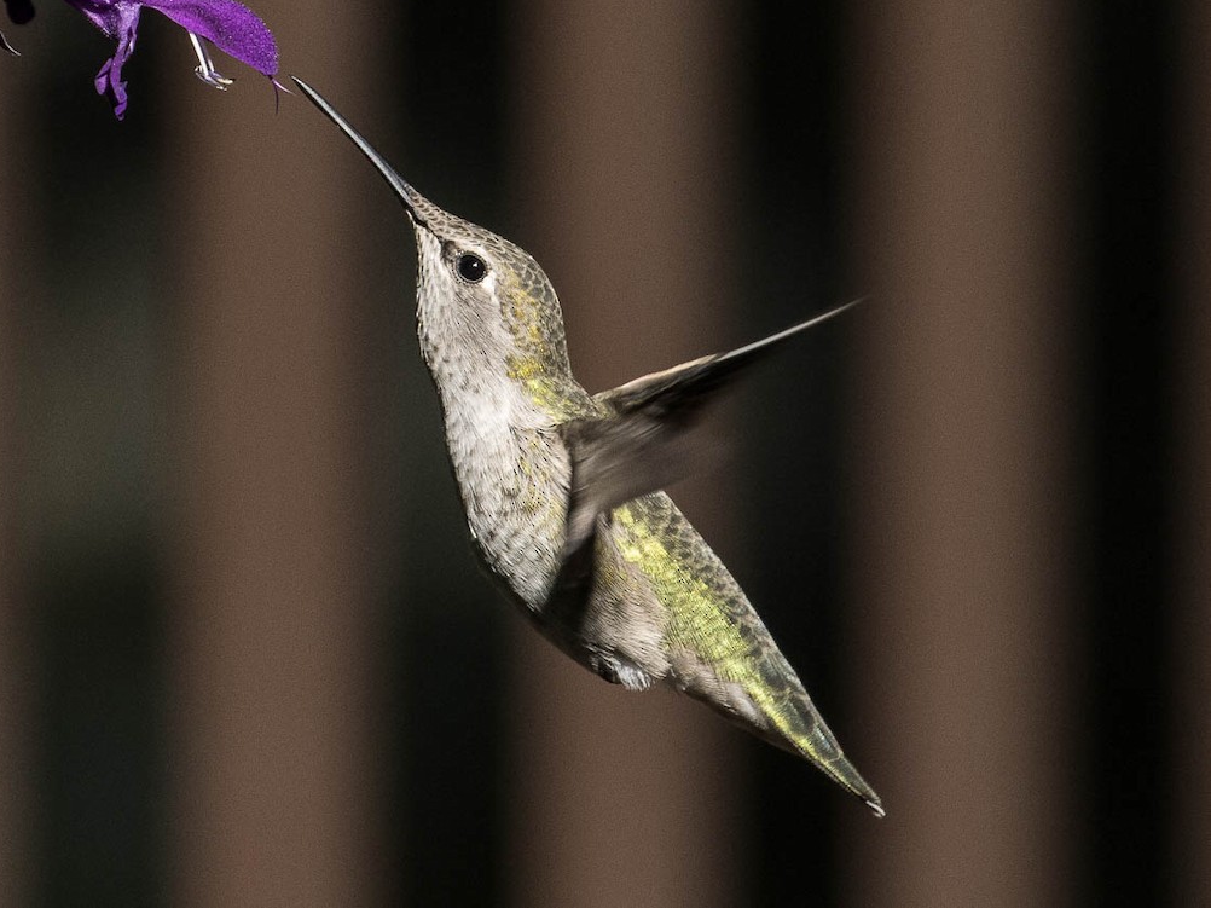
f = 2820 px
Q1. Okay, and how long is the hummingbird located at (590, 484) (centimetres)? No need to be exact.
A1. approx. 10 centimeters

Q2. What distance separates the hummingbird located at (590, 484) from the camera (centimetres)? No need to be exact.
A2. approx. 28 centimeters

